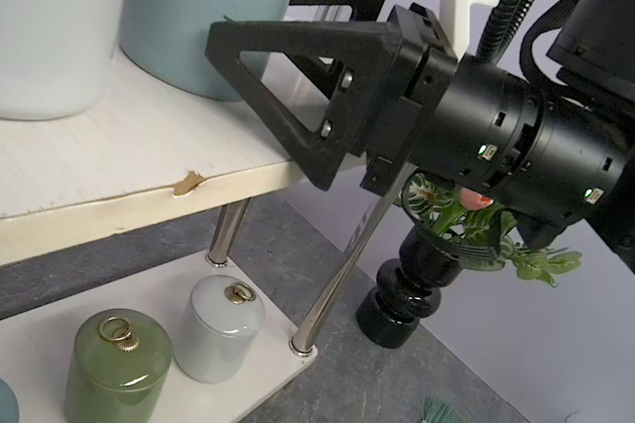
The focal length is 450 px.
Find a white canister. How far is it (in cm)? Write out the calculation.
Location: (221, 322)
Endpoints: (192, 377), (240, 281)
Span in pixels = sqrt((240 - 192)**2 + (377 - 281)**2) = 107 px
Actual span ~ 9.9 cm
Distance = focal length * actual span / span in pixels = 450 * 9.9 / 107 = 41.6 cm
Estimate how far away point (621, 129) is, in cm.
21.0
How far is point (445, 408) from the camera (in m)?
0.655
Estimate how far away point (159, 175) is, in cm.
15.9
